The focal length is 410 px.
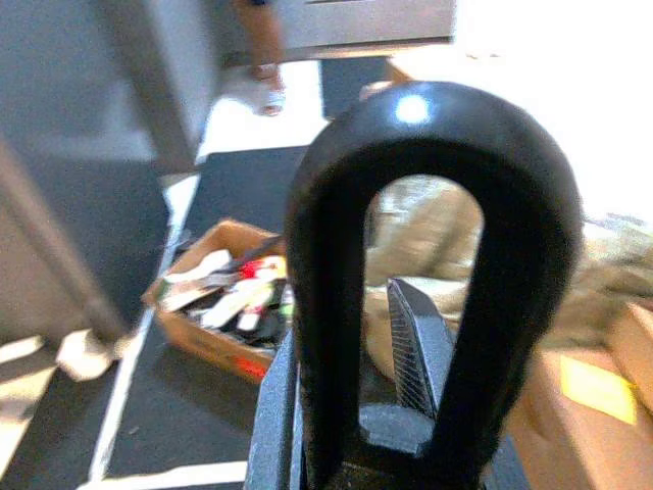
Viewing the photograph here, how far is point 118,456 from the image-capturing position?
0.892 metres

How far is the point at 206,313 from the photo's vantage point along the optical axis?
0.998 metres

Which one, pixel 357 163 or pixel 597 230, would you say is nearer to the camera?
pixel 357 163

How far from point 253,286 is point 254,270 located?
51 mm

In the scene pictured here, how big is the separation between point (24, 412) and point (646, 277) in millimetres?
1324

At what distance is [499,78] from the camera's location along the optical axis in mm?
1052

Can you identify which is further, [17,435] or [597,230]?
[17,435]

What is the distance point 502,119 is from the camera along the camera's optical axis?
0.054 meters

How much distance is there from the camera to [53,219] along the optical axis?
0.820 meters

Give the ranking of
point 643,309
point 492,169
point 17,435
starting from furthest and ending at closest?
point 17,435 > point 643,309 > point 492,169

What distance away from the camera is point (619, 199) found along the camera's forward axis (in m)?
0.726

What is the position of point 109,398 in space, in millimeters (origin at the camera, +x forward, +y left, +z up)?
(992, 522, -383)

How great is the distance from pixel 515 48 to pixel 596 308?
2.870 ft

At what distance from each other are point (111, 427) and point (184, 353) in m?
0.221

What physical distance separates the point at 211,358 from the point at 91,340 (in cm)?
30.8

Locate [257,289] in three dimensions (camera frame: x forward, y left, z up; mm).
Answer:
(1027, 170, -123)

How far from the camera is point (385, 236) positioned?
800mm

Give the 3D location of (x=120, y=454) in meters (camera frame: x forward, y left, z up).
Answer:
(0.895, 0.446, -0.467)

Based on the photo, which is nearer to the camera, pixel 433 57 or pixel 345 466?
pixel 345 466

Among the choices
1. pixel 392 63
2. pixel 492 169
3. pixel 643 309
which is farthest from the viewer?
pixel 392 63

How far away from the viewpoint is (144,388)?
39.59 inches

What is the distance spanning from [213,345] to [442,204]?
1.945ft

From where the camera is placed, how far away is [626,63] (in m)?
0.817
